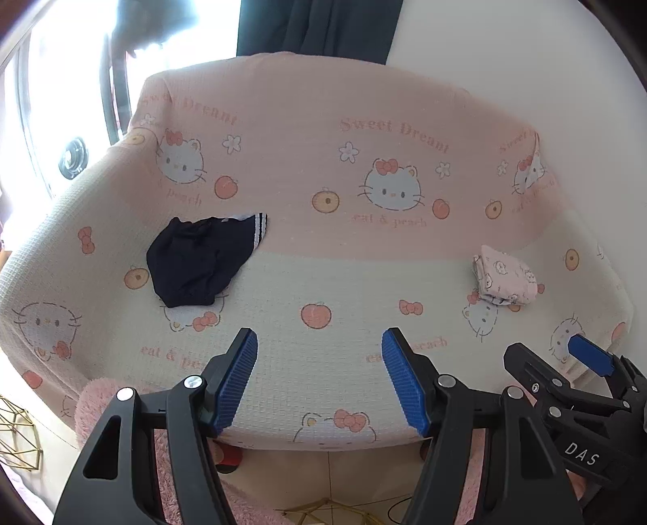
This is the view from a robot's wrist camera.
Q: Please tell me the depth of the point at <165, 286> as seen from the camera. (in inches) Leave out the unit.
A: 14.8
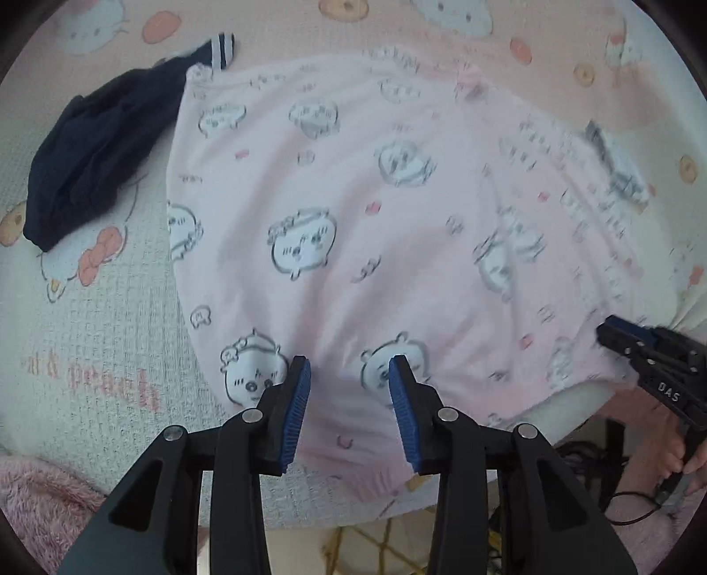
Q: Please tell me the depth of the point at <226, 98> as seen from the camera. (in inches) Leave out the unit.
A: 6.4
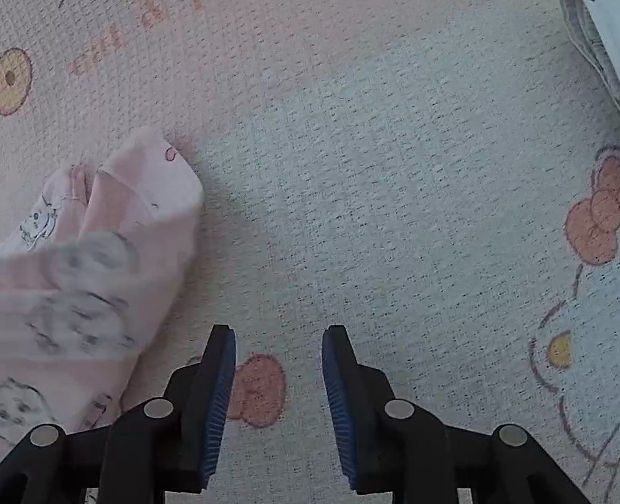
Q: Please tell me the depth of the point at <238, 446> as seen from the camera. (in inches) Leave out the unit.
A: 5.4
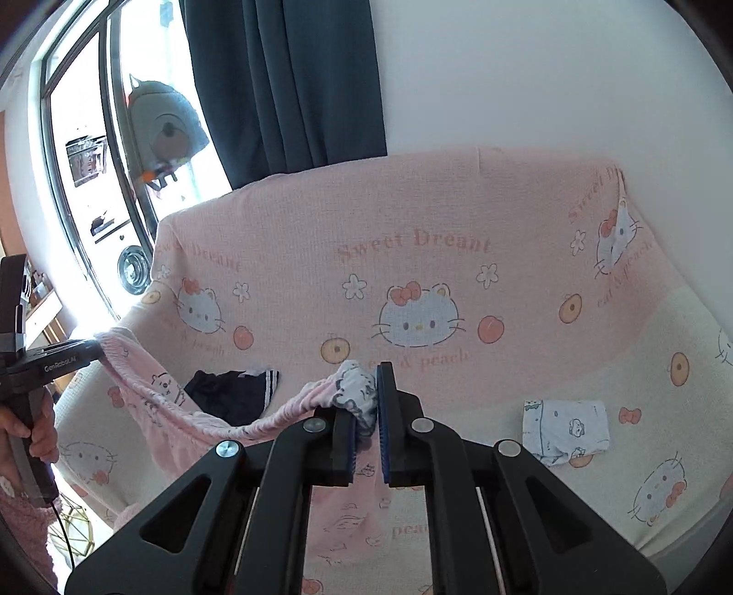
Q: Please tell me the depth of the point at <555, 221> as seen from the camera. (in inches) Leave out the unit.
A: 18.3
